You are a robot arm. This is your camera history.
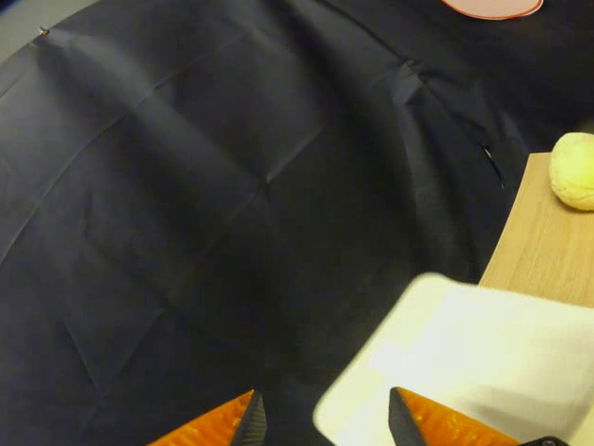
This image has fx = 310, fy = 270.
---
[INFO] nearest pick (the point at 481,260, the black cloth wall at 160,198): the black cloth wall at 160,198
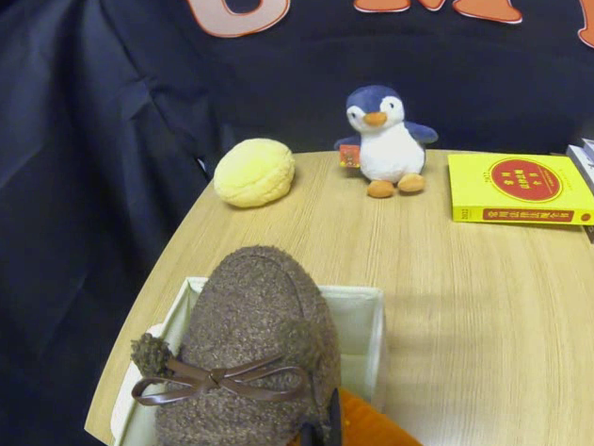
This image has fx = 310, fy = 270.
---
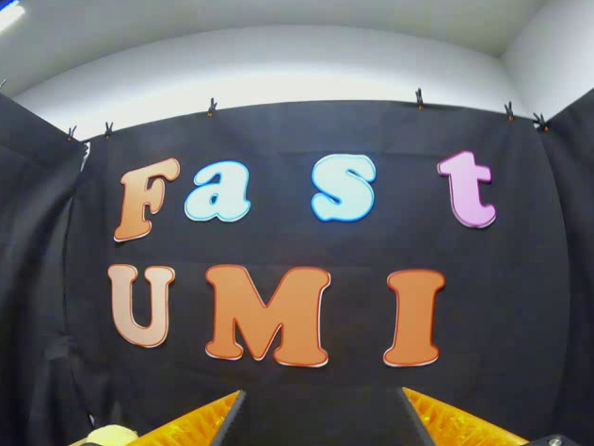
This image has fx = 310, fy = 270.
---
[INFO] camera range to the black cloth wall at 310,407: 71.8cm
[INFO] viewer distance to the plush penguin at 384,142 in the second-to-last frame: 53.5cm
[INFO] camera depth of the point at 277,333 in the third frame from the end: 66.9cm
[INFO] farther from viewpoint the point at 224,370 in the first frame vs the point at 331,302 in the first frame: the point at 331,302 in the first frame
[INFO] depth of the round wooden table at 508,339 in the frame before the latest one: 29.8cm
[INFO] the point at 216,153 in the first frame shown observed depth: 64.9cm
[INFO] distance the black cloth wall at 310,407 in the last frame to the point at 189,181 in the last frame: 93.0cm
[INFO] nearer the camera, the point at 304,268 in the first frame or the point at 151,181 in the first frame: the point at 151,181 in the first frame
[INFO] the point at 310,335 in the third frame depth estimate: 78.5cm
